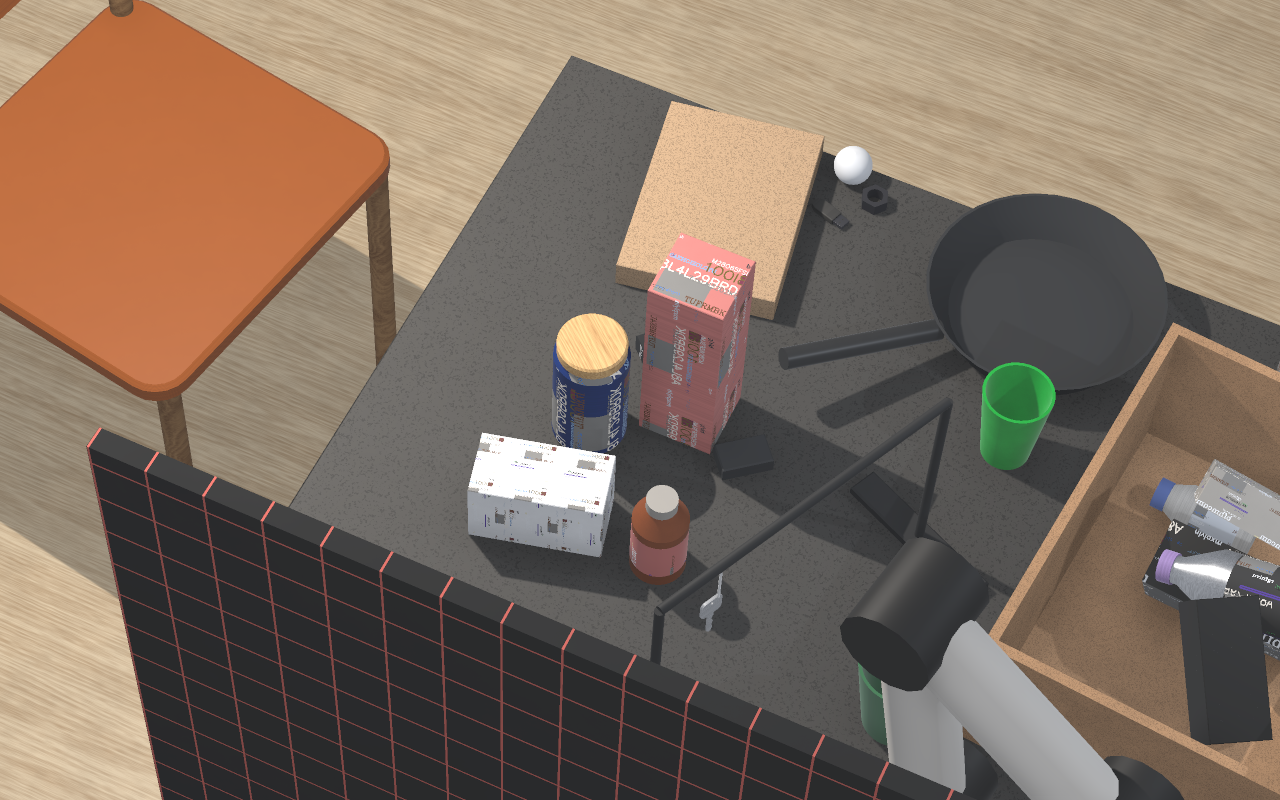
depth at the box located at 541,494:
2.8m
depth reading for the cup located at 1013,413:
2.9m
camera-to-spot at pixel 951,587 distance:
2.3m
